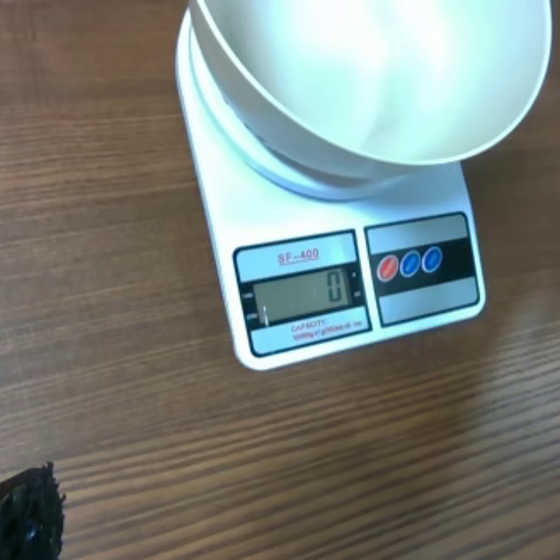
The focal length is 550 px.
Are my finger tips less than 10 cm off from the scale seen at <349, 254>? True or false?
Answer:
False.
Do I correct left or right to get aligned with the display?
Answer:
Left.
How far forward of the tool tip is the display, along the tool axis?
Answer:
Approximately 19 cm.
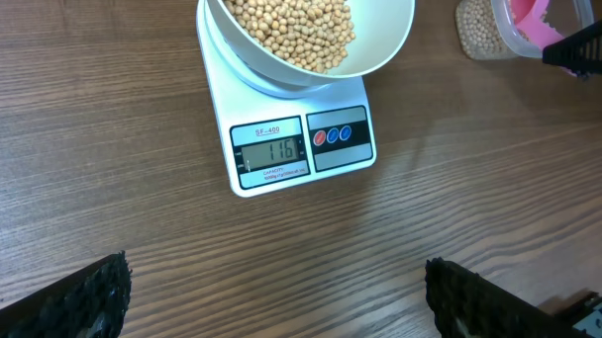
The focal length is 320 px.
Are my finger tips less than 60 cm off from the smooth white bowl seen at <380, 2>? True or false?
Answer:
True.
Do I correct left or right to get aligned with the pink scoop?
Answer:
Right.
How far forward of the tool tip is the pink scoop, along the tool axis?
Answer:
Approximately 30 cm.
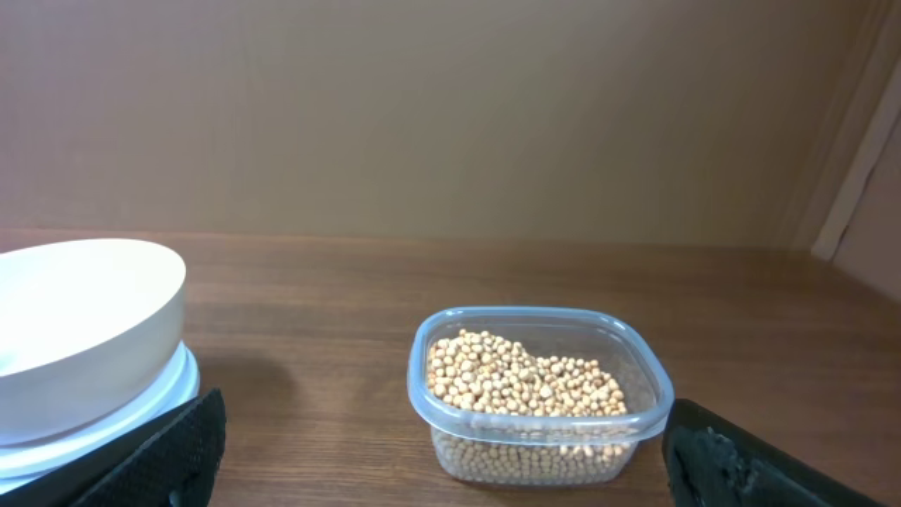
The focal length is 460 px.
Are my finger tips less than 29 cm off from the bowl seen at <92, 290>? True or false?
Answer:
False.
